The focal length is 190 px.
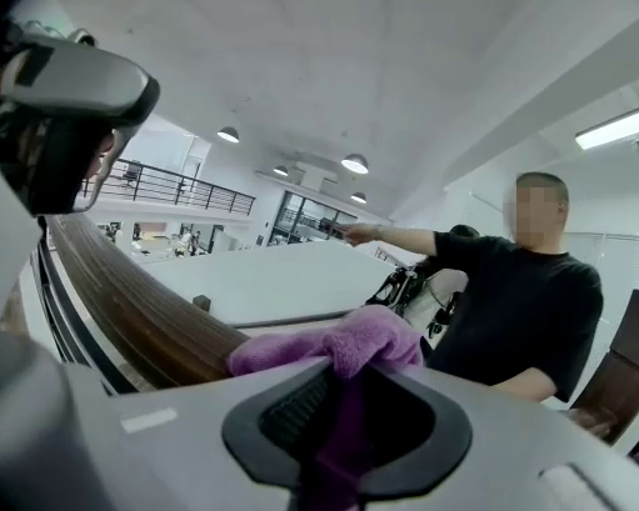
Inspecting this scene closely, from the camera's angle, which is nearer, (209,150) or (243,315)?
(243,315)

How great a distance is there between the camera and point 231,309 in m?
1.842

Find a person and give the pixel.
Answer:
(525, 306)

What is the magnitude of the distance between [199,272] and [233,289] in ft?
1.601

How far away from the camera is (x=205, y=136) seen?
177.19 inches

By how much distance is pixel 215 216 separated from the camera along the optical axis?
19.992 ft

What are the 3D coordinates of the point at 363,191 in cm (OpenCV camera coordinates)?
(150.3, -228.3, 635.4)

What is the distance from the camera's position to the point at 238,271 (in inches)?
71.51

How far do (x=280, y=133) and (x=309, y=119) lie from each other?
1605 mm

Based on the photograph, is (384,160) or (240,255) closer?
(240,255)

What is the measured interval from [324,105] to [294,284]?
12.587 ft

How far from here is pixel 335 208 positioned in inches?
284.50

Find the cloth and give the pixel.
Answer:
(339,341)

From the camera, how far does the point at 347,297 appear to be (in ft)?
5.083

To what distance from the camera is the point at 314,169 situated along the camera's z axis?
224.35 inches

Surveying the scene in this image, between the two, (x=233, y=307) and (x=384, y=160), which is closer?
(x=233, y=307)

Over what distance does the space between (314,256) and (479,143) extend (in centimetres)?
158.9

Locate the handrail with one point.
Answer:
(136, 315)

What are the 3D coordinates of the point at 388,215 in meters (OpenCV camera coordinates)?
(2.522, -1.521, 6.580)

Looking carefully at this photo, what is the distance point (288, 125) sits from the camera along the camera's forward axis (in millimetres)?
4745
